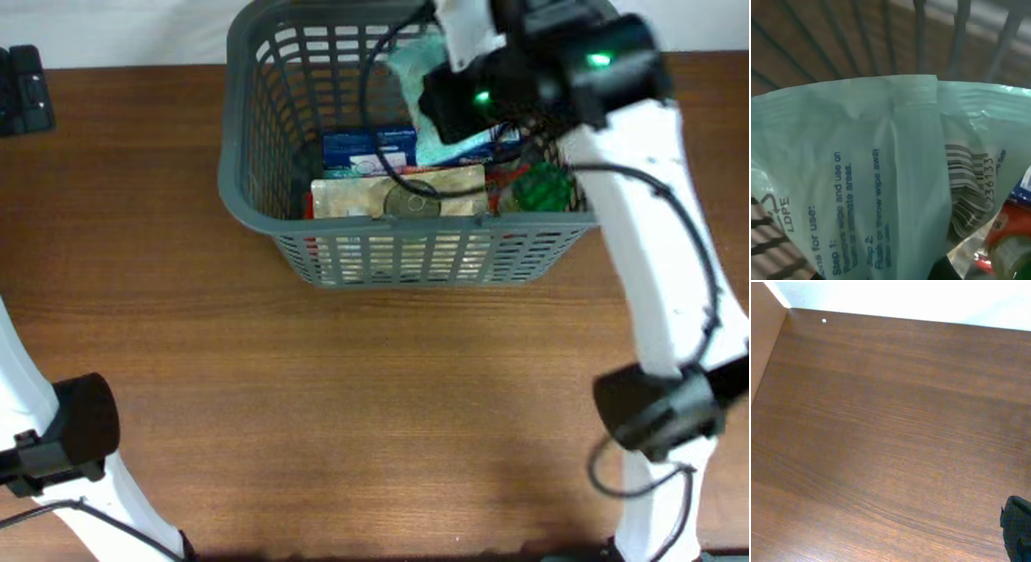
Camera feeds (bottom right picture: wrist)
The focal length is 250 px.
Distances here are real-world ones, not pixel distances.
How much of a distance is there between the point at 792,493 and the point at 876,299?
439 mm

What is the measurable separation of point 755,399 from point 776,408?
0.067 meters

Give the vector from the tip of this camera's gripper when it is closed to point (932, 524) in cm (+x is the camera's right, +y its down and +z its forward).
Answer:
(7.8, 14.8, 35.5)

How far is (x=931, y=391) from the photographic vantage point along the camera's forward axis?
0.513 meters

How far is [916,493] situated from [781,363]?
429 millimetres

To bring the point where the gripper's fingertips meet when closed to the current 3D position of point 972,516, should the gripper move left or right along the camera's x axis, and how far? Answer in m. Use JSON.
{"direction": "right", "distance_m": 0.147}

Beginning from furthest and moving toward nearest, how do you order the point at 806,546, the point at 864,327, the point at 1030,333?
1. the point at 864,327
2. the point at 1030,333
3. the point at 806,546

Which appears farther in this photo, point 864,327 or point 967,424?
point 864,327

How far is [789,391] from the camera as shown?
22.40 inches

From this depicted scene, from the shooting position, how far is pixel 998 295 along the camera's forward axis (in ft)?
1.452

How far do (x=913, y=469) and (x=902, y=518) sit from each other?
9.1 centimetres

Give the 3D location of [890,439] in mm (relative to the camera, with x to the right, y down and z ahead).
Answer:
(-2, 35, 502)

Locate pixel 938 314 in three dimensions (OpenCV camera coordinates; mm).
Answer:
(99, -224, 529)

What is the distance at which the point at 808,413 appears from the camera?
0.546 metres

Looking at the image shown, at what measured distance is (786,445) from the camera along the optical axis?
0.536 meters

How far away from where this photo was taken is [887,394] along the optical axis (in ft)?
1.730

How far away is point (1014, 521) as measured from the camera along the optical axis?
8.0 cm

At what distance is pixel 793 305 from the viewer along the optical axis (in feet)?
2.048

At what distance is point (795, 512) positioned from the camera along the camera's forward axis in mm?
495

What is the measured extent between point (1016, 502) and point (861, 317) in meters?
0.582

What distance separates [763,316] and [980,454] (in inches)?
21.79

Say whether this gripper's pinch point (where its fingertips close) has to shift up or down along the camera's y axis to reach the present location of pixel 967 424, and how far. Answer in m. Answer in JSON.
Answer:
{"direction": "up", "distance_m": 0.029}

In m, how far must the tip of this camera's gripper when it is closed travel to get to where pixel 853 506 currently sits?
0.412

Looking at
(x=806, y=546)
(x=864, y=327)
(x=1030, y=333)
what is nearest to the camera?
(x=806, y=546)

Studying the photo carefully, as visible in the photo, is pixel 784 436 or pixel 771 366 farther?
pixel 771 366

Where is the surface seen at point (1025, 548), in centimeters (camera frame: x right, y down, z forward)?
(3.9, 3.7, 7.5)

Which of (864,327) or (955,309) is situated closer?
(955,309)
